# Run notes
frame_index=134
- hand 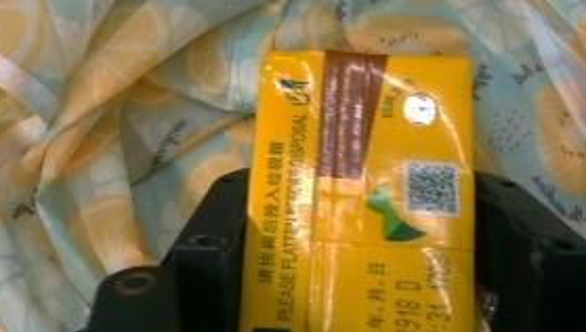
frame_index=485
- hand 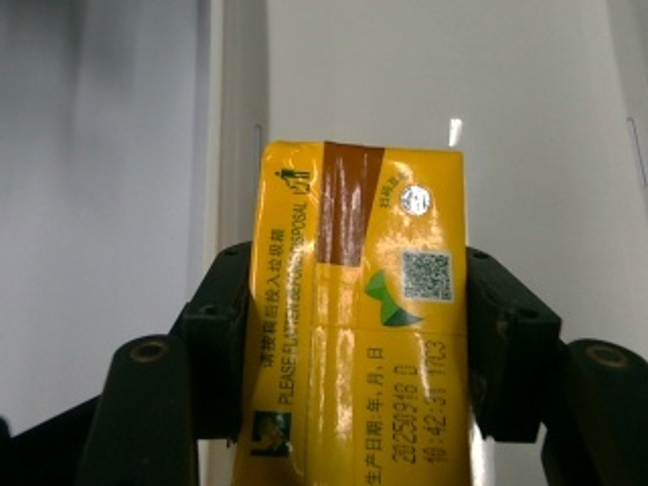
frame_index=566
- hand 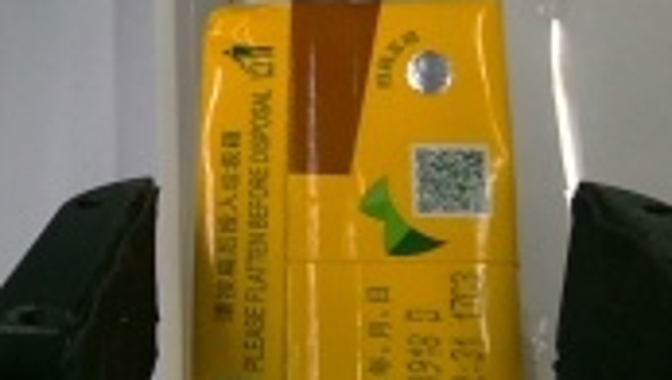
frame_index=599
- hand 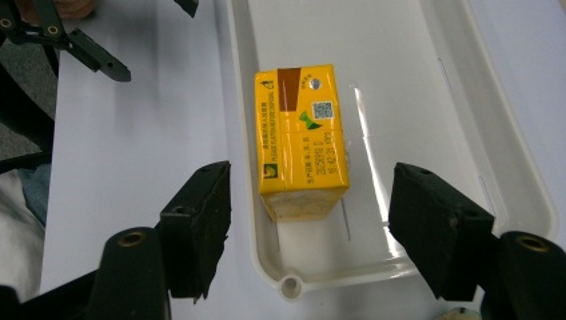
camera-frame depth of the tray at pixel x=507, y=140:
223 mm
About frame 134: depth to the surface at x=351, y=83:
69 mm
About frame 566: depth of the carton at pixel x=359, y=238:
106 mm
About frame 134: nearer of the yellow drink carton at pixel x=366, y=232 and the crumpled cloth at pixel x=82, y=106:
The yellow drink carton
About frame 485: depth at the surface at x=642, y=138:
209 mm
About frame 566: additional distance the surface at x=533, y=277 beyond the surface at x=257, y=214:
112 mm
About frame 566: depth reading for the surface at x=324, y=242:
106 mm
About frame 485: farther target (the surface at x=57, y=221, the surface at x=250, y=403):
The surface at x=57, y=221
